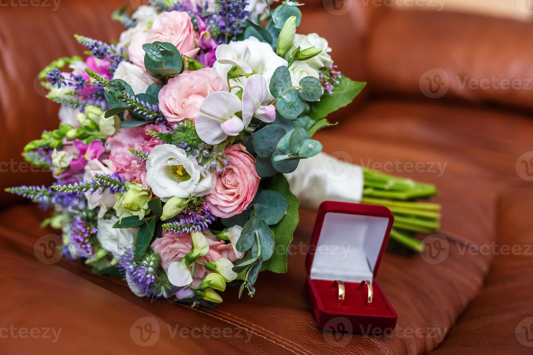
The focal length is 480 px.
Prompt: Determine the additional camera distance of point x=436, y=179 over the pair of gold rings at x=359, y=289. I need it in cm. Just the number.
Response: 25.2

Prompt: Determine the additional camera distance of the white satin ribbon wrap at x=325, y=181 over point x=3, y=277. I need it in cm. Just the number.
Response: 19.0

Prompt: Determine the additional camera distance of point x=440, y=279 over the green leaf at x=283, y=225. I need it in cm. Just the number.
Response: 10.7

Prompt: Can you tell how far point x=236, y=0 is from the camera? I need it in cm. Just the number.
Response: 35.4

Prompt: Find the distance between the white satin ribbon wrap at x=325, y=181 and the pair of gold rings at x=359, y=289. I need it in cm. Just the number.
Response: 15.4

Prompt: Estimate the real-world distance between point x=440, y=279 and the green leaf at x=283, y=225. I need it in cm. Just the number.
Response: 19.9

